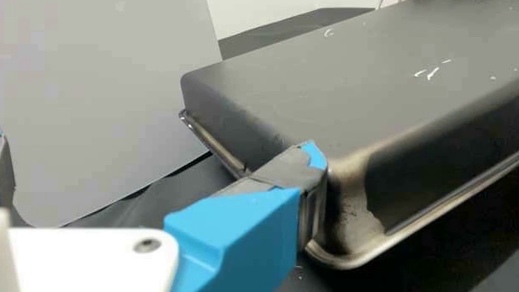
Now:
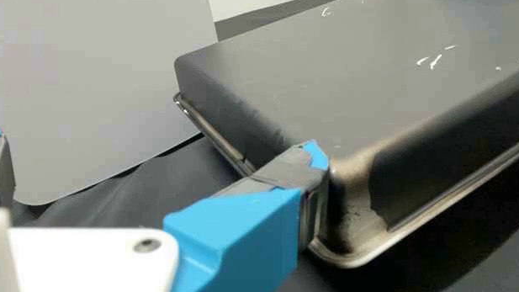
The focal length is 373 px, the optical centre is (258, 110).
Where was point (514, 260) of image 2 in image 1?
out of view
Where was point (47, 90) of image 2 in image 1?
[58, 115]
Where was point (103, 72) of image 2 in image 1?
[112, 96]
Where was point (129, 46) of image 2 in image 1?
[136, 70]
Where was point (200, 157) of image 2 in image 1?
[207, 176]
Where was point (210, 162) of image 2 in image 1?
[217, 181]
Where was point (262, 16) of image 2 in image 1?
[265, 33]
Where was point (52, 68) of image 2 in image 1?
[62, 94]
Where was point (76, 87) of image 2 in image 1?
[86, 111]
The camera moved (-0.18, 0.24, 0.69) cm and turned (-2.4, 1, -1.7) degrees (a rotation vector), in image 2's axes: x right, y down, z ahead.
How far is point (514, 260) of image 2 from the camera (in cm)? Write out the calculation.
Same point in image 1: out of view, so can't triangulate
Depth ≈ 21.5 cm
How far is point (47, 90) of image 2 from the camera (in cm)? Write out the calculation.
Same point in image 1: (58, 115)
Lens distortion: small
Without the rotation = (58, 115) rotated by (2.4, -1, 1.7) degrees = (50, 93)
Shift in x = 50 - 47 = 3 px, too small to triangulate
Depth ≈ 34.5 cm
